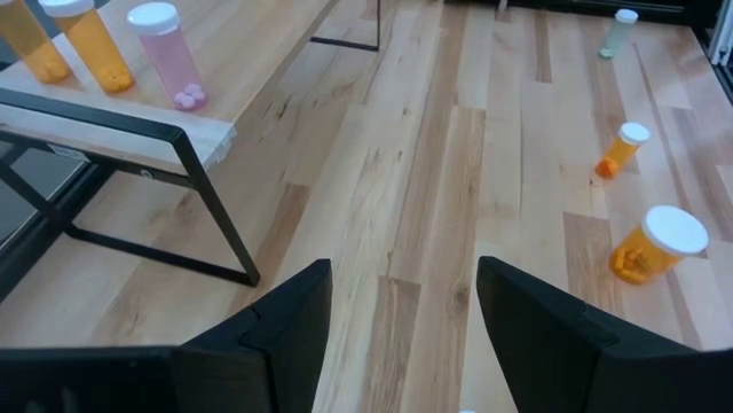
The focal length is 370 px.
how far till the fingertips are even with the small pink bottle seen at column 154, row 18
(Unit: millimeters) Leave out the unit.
134
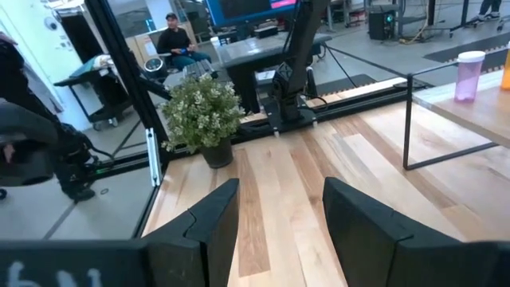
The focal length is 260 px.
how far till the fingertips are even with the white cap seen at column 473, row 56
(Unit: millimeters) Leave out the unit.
246
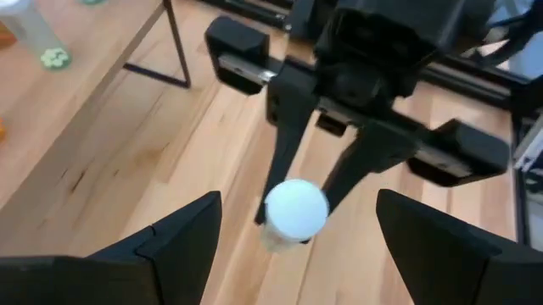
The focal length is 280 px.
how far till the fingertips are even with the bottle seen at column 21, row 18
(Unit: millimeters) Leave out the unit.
107
